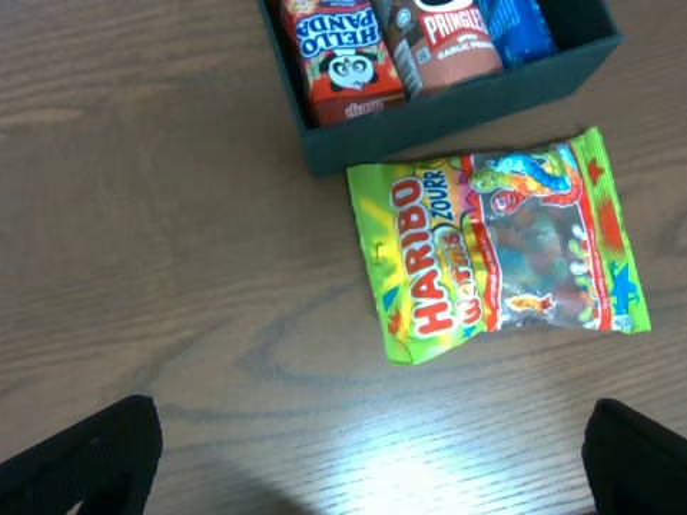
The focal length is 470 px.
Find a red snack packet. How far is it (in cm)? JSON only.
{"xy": [354, 83], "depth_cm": 29.7}
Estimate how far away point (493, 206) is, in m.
0.31
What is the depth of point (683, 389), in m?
0.32
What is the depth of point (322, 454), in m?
0.32
